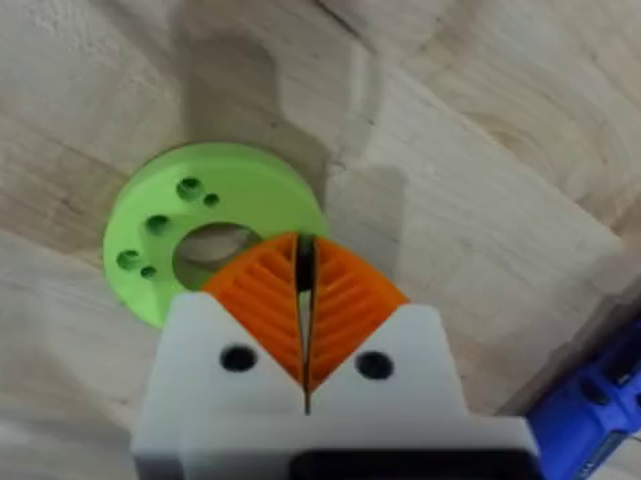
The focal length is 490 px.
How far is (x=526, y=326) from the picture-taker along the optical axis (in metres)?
0.28

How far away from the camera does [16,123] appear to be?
164 millimetres

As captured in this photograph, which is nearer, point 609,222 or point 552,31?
point 552,31

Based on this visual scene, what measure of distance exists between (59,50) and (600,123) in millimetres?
218

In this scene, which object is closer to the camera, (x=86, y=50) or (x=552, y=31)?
(x=86, y=50)

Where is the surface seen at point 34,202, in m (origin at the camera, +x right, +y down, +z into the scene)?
(-0.109, -0.015, 0.181)

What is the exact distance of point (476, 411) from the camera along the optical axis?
1.048ft

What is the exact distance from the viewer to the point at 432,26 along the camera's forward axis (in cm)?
17.9

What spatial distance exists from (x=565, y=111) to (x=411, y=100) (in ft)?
0.23

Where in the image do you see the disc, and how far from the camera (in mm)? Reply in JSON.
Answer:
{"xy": [163, 227], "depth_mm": 201}

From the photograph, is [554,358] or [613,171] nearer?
[613,171]

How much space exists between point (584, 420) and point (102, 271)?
0.896ft

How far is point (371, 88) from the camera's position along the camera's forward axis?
0.614 ft

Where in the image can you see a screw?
(303, 263)

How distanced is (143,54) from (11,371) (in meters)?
0.16

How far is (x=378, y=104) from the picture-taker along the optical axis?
7.53 inches

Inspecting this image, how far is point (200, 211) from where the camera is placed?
19.8 centimetres

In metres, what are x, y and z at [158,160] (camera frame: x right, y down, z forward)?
(-0.062, -0.030, 0.183)

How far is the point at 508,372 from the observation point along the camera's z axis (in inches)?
11.98
